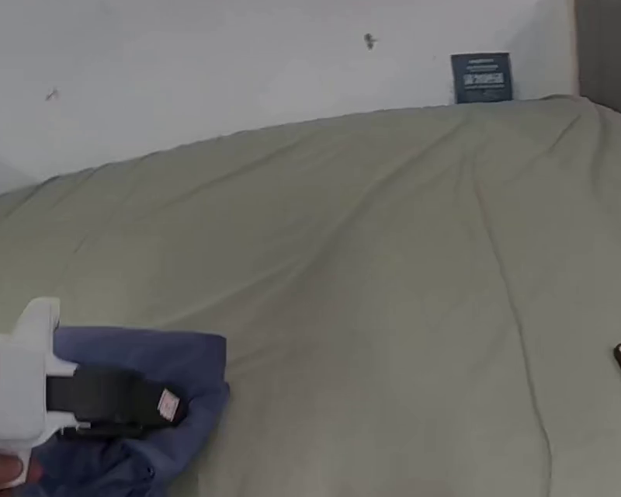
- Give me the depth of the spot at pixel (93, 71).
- 119.8 centimeters.
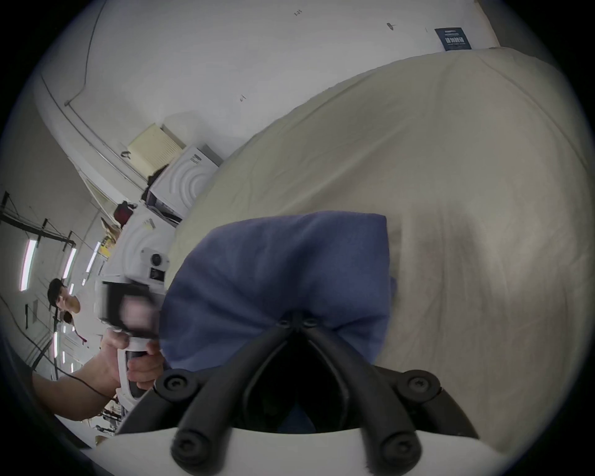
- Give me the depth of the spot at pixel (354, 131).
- 22.3 centimeters.
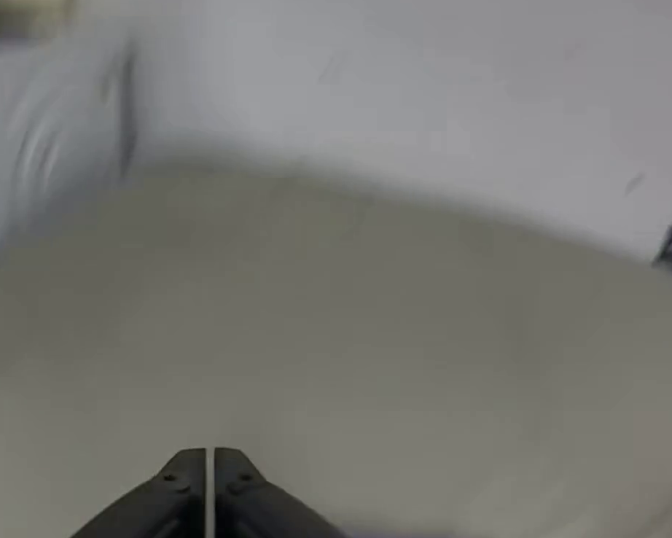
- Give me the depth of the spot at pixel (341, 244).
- 78.0 centimeters.
